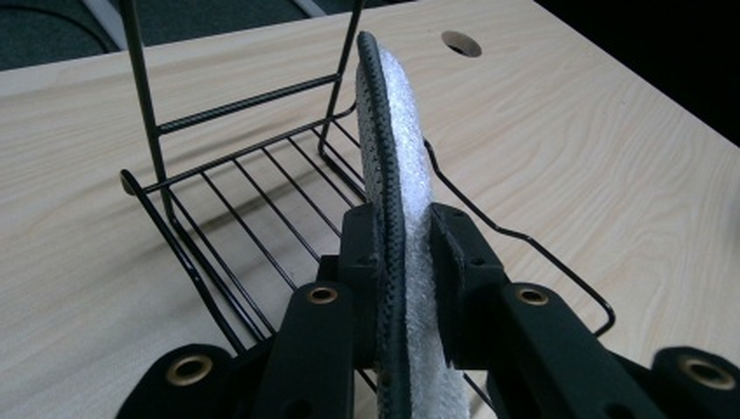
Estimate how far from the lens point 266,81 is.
288 mm
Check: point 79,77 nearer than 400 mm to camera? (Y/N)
Y
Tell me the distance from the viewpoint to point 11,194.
185 mm
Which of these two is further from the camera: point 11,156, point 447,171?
point 447,171
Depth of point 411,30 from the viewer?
402 mm
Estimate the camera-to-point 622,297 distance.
271 mm
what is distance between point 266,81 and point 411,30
191 mm
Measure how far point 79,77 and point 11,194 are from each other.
92 mm
